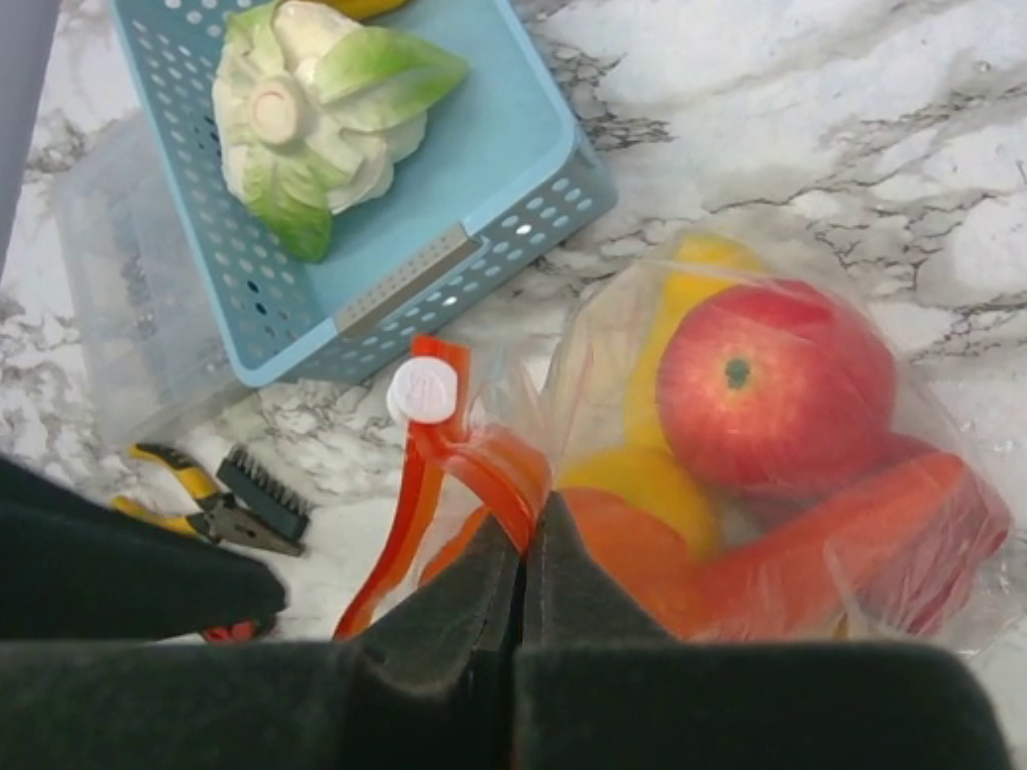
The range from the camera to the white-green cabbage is 39.5cm.
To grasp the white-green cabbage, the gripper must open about 10.7cm.
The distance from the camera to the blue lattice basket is 35.2cm.
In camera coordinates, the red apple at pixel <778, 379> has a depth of 24.6cm.
